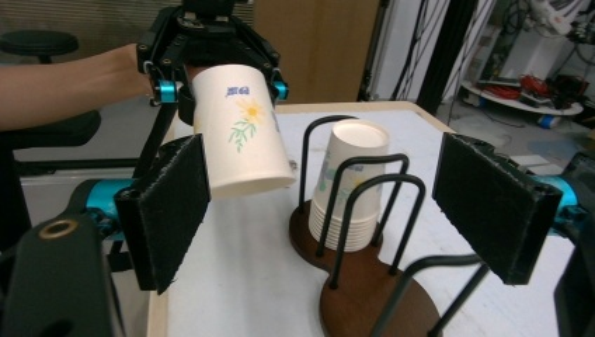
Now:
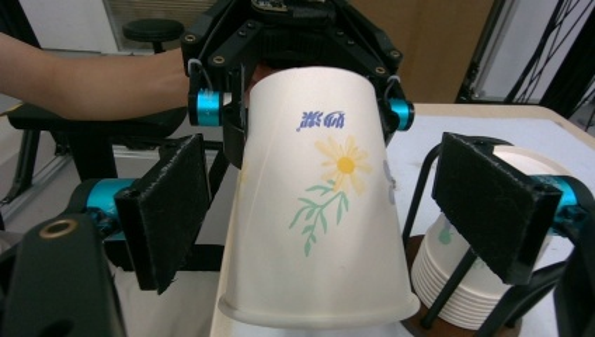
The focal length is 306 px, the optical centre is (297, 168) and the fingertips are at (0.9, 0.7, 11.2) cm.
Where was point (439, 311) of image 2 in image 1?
[325, 241]
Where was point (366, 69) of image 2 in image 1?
[258, 64]
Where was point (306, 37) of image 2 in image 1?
[218, 44]
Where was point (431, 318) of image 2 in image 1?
[321, 248]
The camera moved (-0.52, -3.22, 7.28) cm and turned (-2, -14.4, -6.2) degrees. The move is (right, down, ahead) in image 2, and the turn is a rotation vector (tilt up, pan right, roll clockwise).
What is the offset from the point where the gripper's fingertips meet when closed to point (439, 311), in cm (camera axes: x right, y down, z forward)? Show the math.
Match in image 1: (325, 241)
Lens distortion: small
Corrected for the turn = (325, 241) rotated by (2, 14.4, 6.2) degrees = (397, 240)
Disparity in y = 240 − 311 = -71 px
Pixels from centre = 240 − 168 = 72 px
Depth = (focal length × move down − pixels from centre × move ahead) / disparity = (306 × (-3.22) − 72 × 7.28) / (-71) = (-985.32 − 524.16) / (-71) = -1509.48 / (-71) = 21.3 cm
Right of the camera = (x − centre x) × depth / focal length = (439 − 297) × 21.3 / 306 = 9.9 cm
Down from the camera = (y − centre y) × depth / focal length = (311 − 168) × 21.3 / 306 = 10.0 cm
From the fingertips = (right, down, depth) − fingertips = (9.9, 10.0, 21.3) − (0.9, 0.7, 11.2) = (9.0, 9.3, 10.1) cm
Between the fingers? no
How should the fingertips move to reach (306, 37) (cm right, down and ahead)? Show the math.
Match in image 1: (218, 44)
Lens distortion: small
Corrected for the turn = (218, 44) rotated by (2, 14.4, 6.2) degrees = (310, 31)
Disparity in y = 31 − 37 = -6 px, too small to triangulate
Depth ≈ 17.4 cm
Right of the camera = (x − centre x) × depth / focal length = (306 − 297) × 17.4 / 306 = 0.5 cm
Down from the camera = (y − centre y) × depth / focal length = (37 − 168) × 17.4 / 306 = -7.4 cm
From the fingertips = (right, down, depth) − fingertips = (0.5, -7.4, 17.4) − (0.9, 0.7, 11.2) = (-0.4, -8.1, 6.2) cm
Between the fingers? no
